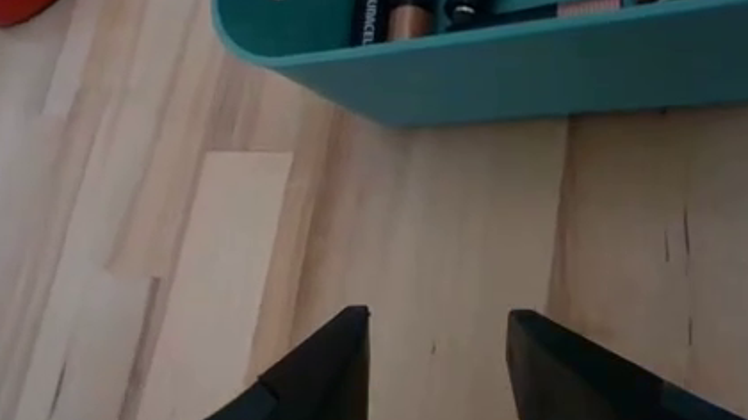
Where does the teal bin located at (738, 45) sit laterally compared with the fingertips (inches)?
right 2 inches

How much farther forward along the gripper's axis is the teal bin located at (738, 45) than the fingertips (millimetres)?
approx. 19 millimetres

